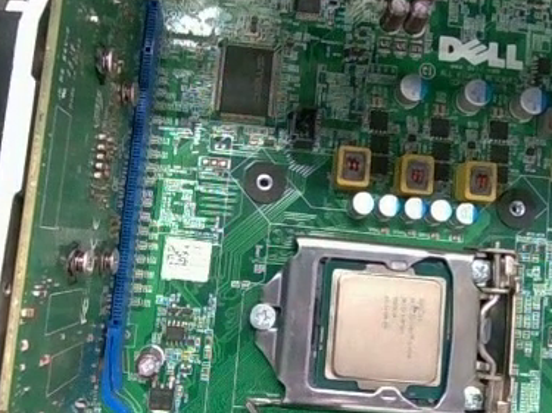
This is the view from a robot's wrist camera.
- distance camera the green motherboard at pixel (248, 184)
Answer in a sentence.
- In this image, the depth of the green motherboard at pixel (248, 184) is roughly 6.6in.
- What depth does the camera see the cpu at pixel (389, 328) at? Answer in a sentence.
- The cpu at pixel (389, 328) appears at a camera distance of 6.3in.
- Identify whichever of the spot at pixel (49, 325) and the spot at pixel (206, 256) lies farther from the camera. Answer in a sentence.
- Comparing the spot at pixel (206, 256) and the spot at pixel (49, 325), the more distant object is the spot at pixel (206, 256).
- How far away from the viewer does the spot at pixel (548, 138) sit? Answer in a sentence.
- Measured from the camera, the spot at pixel (548, 138) is 6.9in away.
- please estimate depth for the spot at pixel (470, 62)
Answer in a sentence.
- Looking through the camera, the spot at pixel (470, 62) is about 6.9in away.
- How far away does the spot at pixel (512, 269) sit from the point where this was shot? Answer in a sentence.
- The estimated depth of the spot at pixel (512, 269) from the camera is 6.6in.
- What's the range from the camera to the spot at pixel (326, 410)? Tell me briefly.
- The camera depth at the spot at pixel (326, 410) is 6.4in.
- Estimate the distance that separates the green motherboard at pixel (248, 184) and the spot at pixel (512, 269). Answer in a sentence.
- Measured point to point, the green motherboard at pixel (248, 184) and the spot at pixel (512, 269) are 3.2in apart.
